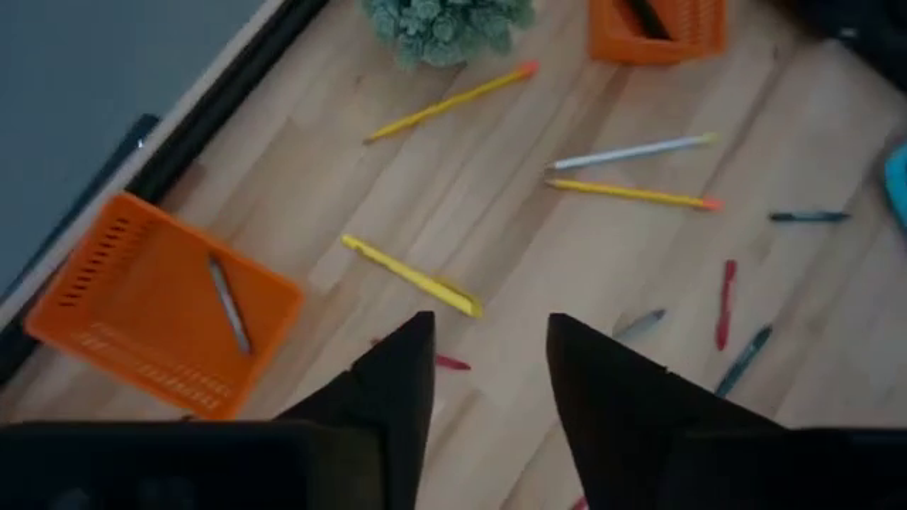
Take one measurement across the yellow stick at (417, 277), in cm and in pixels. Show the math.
Real size ≈ 13.6 cm
Opposite edges: (342, 237), (482, 312)
Size in the image = √((482 − 342)² + (312 − 237)²) = 159 px
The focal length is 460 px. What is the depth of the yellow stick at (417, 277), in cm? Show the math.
Depth = focal length × real size ÷ size in the image = 460 × 13.6 ÷ 159 = 39.3 cm
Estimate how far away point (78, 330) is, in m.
0.332
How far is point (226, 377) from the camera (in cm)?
37.0
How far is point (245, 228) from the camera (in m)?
0.383
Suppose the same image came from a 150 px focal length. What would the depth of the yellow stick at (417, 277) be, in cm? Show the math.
Depth = focal length × real size ÷ size in the image = 150 × 13.6 ÷ 159 = 12.8 cm
